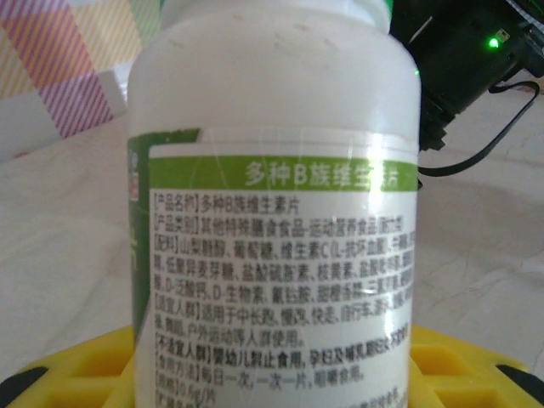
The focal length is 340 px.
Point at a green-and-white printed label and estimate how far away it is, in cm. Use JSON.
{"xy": [278, 280], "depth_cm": 4.4}
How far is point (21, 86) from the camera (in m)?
0.458
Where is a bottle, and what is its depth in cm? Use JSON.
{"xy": [274, 108], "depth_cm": 4.4}
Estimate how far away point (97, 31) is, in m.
0.499
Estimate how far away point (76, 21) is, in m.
0.475
